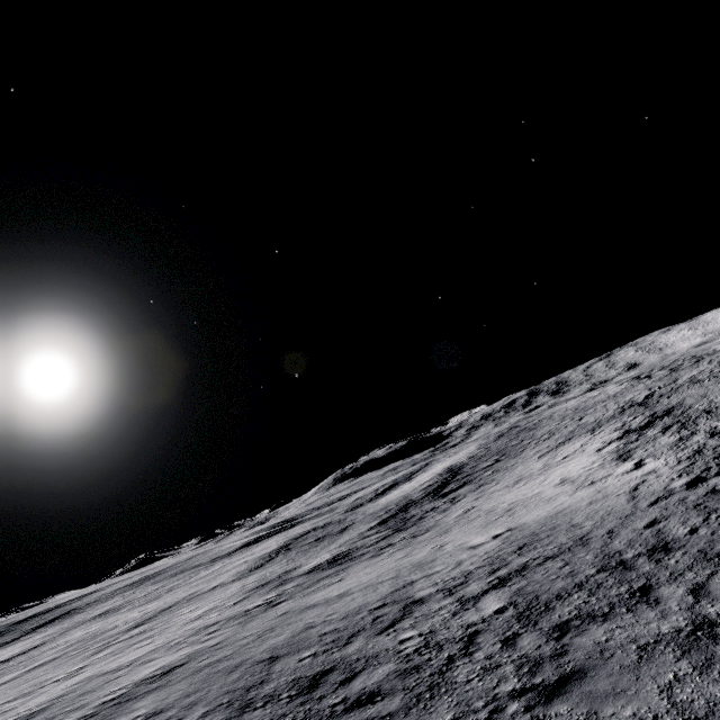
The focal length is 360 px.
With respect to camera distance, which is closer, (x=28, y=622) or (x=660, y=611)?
(x=660, y=611)

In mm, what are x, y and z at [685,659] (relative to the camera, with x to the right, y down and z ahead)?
(5552, 5111, 6137)

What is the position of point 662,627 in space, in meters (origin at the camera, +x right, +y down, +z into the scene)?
(5.92, 5.23, 7.05)

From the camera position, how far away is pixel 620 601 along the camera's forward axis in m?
8.29

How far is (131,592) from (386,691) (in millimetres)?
60094

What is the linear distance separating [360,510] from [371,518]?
1136cm

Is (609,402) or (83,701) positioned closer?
(83,701)

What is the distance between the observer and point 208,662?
43.5 ft

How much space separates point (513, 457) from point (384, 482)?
36.0m

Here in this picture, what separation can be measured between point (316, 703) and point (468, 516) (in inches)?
611

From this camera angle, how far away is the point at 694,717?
515 centimetres

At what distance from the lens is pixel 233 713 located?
9250mm

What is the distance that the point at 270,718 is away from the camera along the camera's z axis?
8.53m

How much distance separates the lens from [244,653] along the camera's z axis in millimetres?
12922

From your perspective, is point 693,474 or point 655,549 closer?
point 655,549

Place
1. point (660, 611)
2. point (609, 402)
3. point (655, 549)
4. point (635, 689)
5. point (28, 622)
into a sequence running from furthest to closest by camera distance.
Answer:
1. point (28, 622)
2. point (609, 402)
3. point (655, 549)
4. point (660, 611)
5. point (635, 689)

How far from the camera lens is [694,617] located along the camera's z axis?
7.02 meters

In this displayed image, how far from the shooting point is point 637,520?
39.5 feet

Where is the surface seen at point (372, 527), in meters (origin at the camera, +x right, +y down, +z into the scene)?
(1.12, 14.41, 31.06)

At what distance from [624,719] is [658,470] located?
45.1 feet

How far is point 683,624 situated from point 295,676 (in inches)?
370

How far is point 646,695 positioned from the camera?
18.8ft

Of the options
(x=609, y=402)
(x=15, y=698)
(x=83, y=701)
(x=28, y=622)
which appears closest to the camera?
(x=83, y=701)
